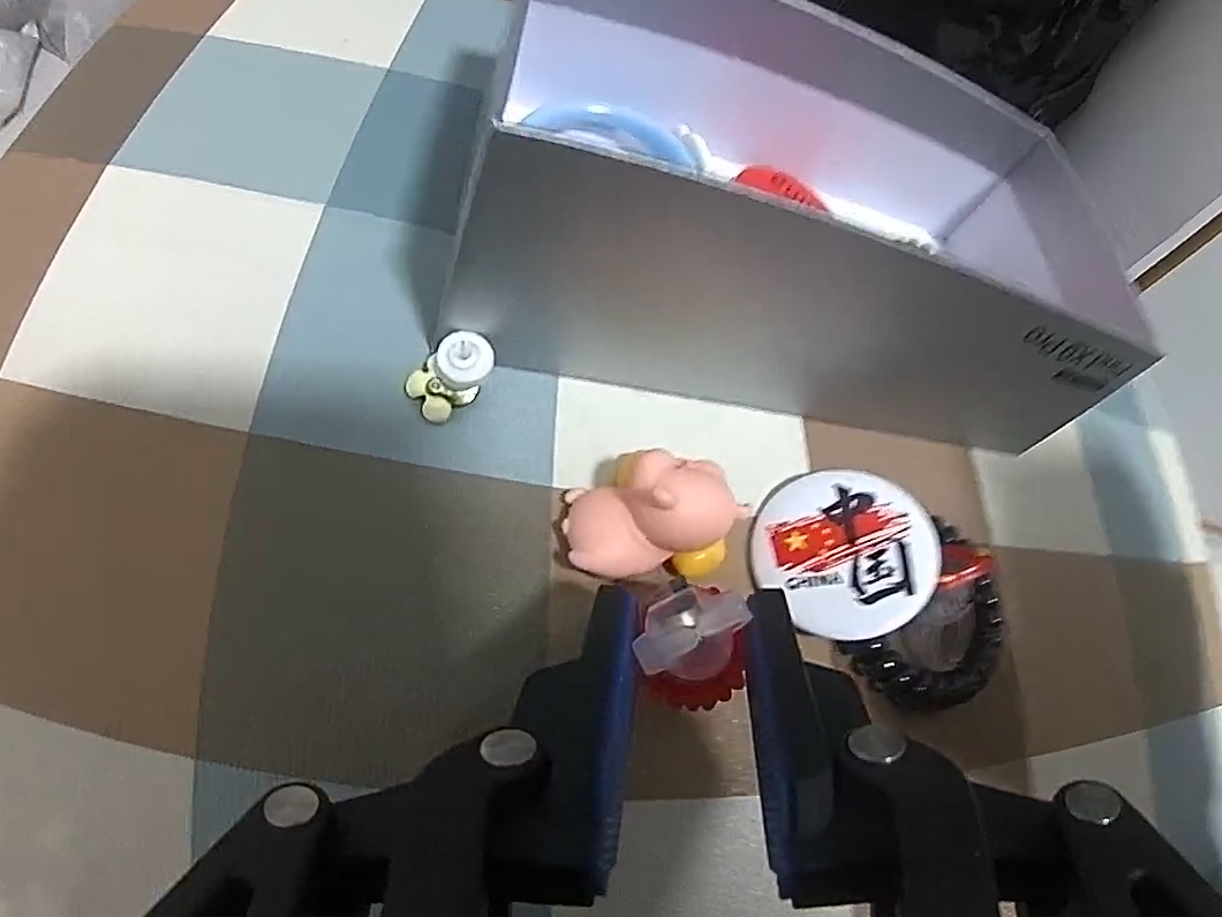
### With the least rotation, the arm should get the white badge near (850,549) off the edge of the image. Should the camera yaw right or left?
left

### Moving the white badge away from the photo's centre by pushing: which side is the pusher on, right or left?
left

